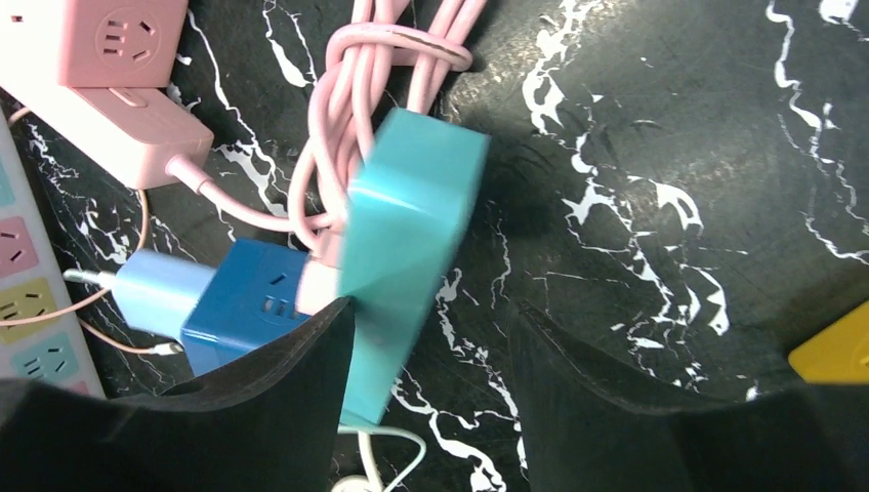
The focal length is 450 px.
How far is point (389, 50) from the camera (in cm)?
18.0
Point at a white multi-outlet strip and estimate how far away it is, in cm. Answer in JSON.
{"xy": [43, 349], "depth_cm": 29.9}
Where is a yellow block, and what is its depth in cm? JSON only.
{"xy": [831, 359], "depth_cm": 17.9}
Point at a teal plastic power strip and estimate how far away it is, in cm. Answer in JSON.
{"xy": [414, 187], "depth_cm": 12.4}
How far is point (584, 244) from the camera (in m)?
0.21
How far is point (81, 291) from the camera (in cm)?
31.6
